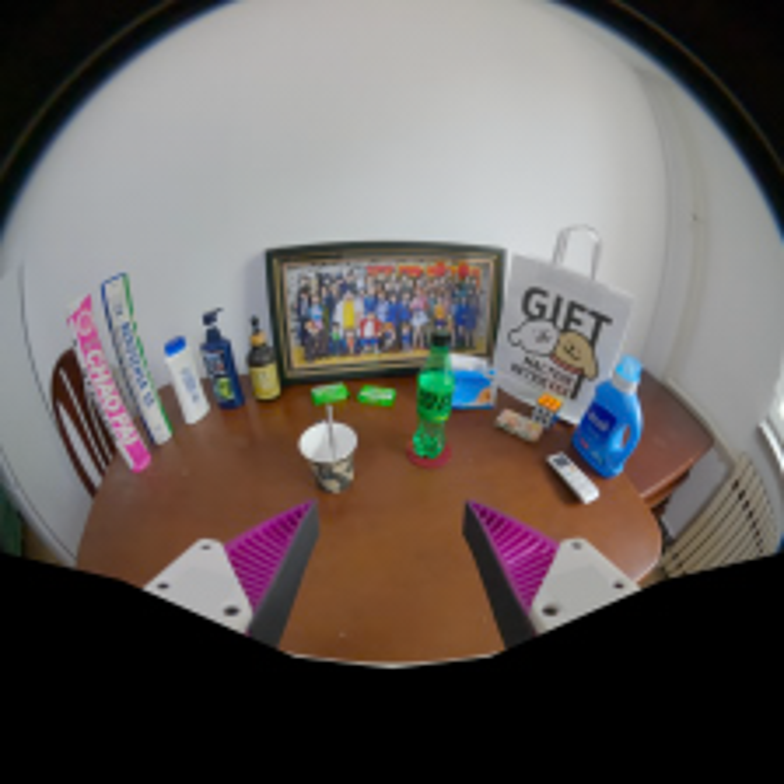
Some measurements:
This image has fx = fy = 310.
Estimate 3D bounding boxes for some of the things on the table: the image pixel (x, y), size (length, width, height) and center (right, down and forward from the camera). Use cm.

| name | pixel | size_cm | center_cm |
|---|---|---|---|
| white paper cup | [330, 463] | [9.9, 8.9, 9.2] | [-10.9, 11.8, 50.7] |
| white remote control | [582, 488] | [13.1, 5.0, 2.0] | [35.5, 17.3, 50.8] |

